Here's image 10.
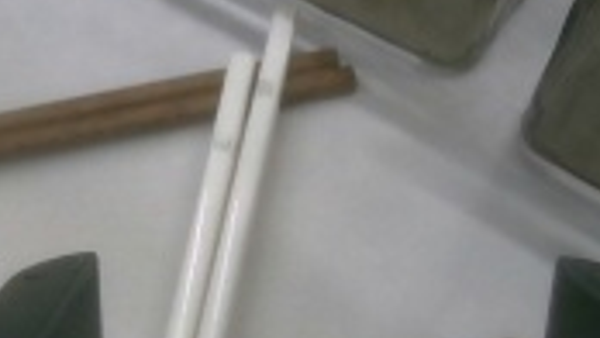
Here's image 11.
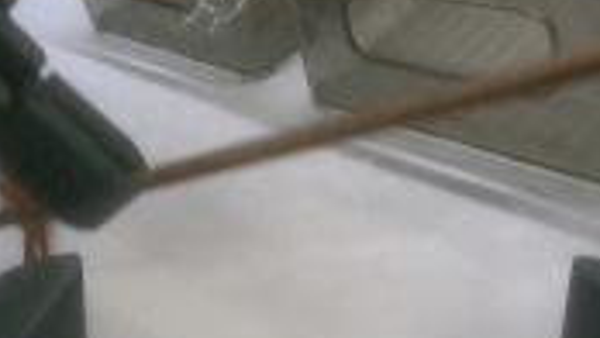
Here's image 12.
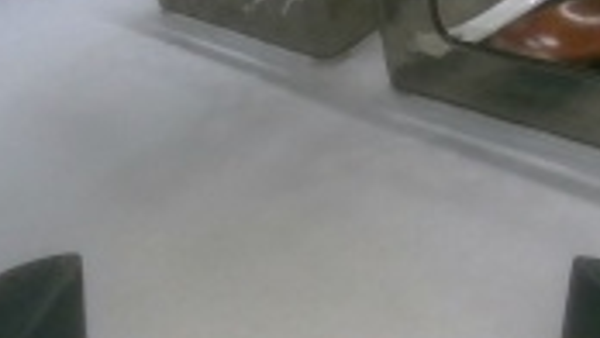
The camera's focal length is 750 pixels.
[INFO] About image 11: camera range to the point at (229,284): 26.0 cm.
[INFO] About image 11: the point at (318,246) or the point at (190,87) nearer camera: The point at (318,246).
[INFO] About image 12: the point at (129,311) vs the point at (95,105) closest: The point at (129,311).
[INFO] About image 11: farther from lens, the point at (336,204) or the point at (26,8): The point at (26,8).
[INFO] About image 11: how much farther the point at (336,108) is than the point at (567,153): 6.9 cm.
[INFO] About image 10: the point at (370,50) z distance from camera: 23.5 cm.
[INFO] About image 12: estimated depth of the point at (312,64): 36.0 cm.
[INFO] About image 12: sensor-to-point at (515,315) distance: 22.2 cm.
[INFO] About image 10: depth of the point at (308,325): 18.9 cm.
